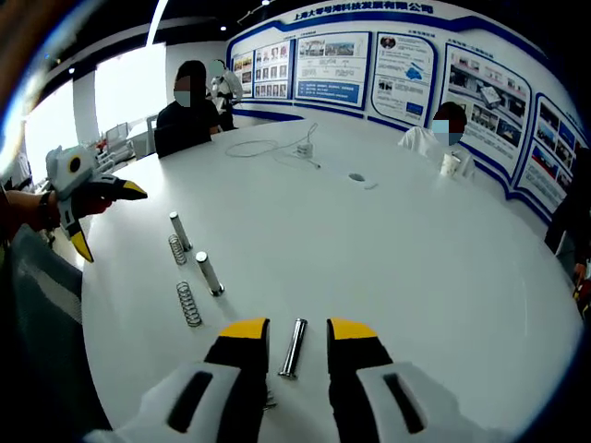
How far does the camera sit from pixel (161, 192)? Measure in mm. It's 354 mm away.
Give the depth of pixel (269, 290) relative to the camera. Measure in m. I'd estimate 0.200 m.
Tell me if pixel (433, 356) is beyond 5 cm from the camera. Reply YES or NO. YES
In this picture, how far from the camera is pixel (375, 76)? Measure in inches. Roughly 58.8 in from the viewpoint.
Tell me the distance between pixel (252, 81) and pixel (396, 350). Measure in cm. Close to 415.0 cm.
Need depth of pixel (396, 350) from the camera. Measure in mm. Its depth is about 146 mm.
